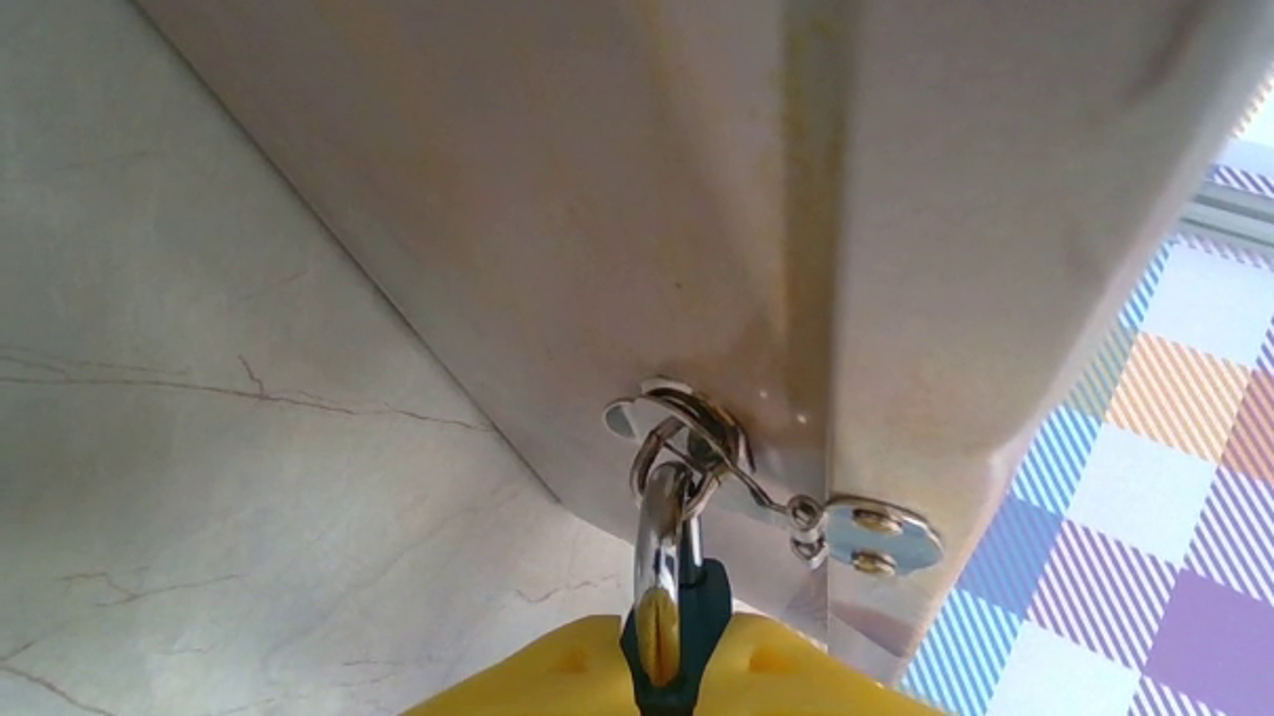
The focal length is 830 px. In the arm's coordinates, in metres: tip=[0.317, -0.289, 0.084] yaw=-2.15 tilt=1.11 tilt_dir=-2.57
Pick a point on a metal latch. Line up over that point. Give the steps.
Metal latch: at (885, 529)
Where the gripper would land: (263, 455)
Error right in the picture ~ 0.023 m
Error up in the picture ~ 0.009 m, after correcting for the viewing angle (in raw pixels, the point is below the landing spot)
Picture right, in the arm's axes = (cos(yaw), sin(yaw)) = (cos(-2.15), sin(-2.15)) = (-0.547, -0.837)
Picture up, in the arm's axes = (-sin(yaw), cos(yaw)) = (0.837, -0.547)
Move = error right * picture right + error up * picture up = 0.023 * (-0.547, -0.837) + 0.009 * (0.837, -0.547) = (-0.005, -0.024) m
Goal = tip + move = (0.317, -0.289) + (-0.005, -0.024) = (0.312, -0.313) m
Distance to move = sqrt((-0.005)**2 + (-0.024)**2) = 0.025 m
Lined up before the move (within 0.02 m)? 0.025 >= 0.02, so no
